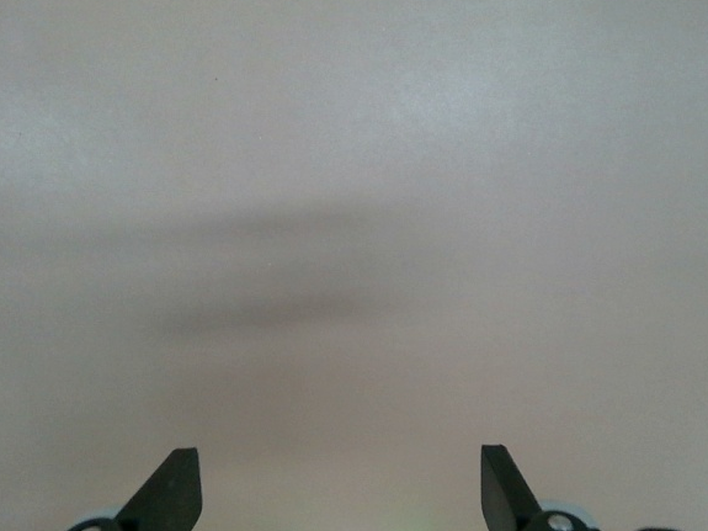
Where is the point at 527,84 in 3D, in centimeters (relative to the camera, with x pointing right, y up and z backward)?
(19.3, 20.1, -52.5)

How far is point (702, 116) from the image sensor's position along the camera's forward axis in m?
0.53

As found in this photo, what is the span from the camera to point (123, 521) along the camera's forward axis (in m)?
0.11

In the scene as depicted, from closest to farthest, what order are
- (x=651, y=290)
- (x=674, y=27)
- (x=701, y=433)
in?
(x=674, y=27)
(x=651, y=290)
(x=701, y=433)

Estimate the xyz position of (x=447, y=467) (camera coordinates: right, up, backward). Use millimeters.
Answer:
(131, -282, -650)

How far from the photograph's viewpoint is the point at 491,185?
554 millimetres

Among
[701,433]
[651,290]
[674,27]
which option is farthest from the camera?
[701,433]

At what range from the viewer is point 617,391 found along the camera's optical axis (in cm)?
61.1

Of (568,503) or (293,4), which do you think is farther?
(568,503)

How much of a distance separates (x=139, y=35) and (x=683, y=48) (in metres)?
0.59

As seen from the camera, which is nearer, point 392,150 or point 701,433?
point 392,150

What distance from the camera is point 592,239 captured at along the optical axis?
0.56 m

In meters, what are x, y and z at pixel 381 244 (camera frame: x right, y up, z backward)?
(0.033, 0.025, -0.577)

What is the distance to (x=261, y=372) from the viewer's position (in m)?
0.62

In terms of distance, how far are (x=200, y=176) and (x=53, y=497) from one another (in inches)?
20.16

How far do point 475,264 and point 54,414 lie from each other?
593 mm

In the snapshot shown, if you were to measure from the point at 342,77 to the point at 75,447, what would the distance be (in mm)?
604

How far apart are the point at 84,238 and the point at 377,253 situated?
1.169 feet

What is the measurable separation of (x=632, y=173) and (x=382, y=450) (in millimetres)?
473

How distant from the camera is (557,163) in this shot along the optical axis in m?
0.54

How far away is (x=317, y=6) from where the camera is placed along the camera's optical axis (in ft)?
1.69

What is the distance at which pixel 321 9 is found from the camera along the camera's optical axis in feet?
1.69
